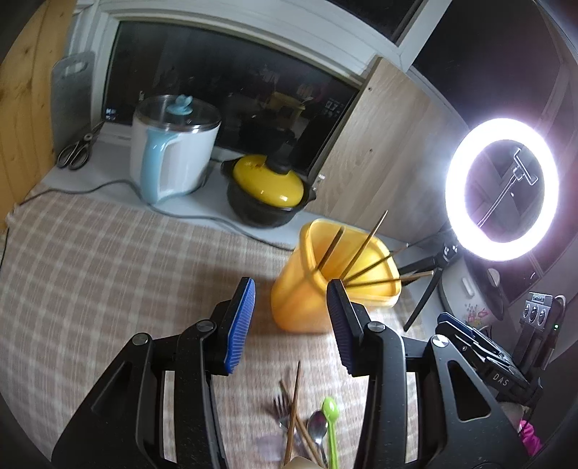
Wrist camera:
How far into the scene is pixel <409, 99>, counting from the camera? 385 mm
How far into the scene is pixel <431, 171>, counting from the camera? 517 mm
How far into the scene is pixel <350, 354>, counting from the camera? 69 mm
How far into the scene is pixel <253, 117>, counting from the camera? 485 mm
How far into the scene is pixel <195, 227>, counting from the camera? 355 mm
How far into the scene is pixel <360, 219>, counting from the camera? 589 mm
